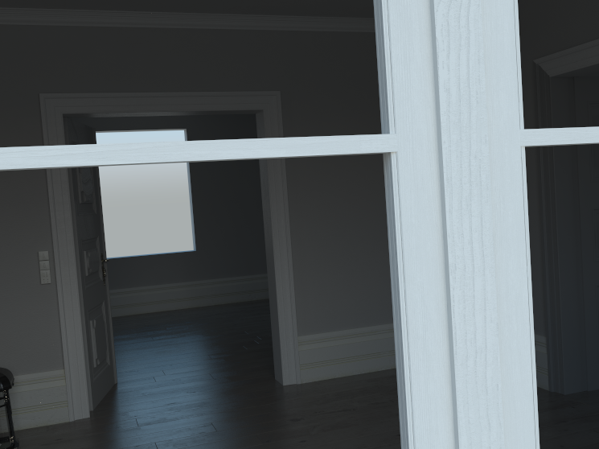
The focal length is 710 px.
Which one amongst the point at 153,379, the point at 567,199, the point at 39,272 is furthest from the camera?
the point at 153,379

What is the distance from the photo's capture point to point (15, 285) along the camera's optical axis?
4826mm

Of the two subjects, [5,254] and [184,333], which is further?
[184,333]

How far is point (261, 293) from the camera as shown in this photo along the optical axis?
10.1 metres

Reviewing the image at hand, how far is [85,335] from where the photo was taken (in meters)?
5.11

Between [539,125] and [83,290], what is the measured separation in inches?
131

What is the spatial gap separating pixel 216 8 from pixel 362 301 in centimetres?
242

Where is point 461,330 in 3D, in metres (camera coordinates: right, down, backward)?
(0.16, 0.11, -0.71)

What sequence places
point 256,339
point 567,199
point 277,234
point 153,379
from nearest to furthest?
point 567,199
point 277,234
point 153,379
point 256,339

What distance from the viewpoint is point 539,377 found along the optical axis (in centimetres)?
477

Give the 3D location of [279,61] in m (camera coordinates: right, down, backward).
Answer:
(-0.15, -1.21, -5.35)

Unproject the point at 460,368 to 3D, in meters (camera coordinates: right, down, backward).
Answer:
(0.16, 0.15, -0.71)

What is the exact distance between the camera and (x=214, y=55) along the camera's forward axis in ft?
17.1

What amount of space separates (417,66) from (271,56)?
477 centimetres

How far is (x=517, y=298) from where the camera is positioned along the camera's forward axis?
74 centimetres

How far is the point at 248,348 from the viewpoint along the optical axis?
6825 millimetres

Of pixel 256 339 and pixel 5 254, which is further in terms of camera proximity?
pixel 256 339

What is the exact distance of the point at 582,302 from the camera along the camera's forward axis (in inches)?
181

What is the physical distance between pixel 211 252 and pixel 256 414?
5.39m

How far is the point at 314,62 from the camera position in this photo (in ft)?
17.8

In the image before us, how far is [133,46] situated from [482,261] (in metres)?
4.69

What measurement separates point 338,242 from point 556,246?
1.68 m

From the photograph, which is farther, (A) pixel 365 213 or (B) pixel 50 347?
(A) pixel 365 213
